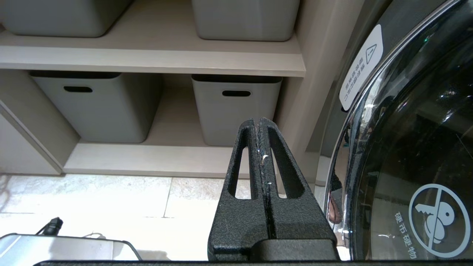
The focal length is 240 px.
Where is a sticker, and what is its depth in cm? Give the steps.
Location: (368, 56)
Edge pixels: (340, 101), (381, 36)
Span in the image = sqrt((381 - 340)^2 + (101 - 36)^2) = 77 px
True span: about 9.0 cm
Distance = focal length * true span / span in the image = 240 * 9.0 / 77 = 28.1 cm
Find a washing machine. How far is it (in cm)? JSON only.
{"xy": [398, 204], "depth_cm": 22.3}
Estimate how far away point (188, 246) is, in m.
0.680
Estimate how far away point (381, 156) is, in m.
0.251
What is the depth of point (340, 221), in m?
0.322
